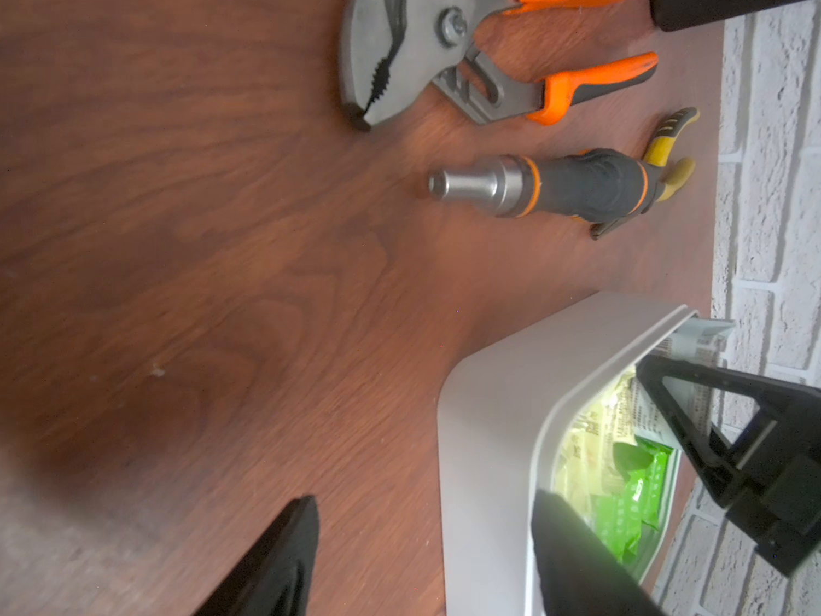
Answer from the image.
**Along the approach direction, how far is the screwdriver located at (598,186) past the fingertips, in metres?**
0.120 metres

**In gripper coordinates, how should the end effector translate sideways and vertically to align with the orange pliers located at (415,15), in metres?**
left by 0.004 metres, then up by 0.110 metres

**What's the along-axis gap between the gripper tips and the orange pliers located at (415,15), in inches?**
3.0 inches

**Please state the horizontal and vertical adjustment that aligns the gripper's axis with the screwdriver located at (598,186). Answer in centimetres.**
right by 8.2 centimetres, then up by 5.2 centimetres

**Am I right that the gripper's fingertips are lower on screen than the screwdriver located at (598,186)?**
yes

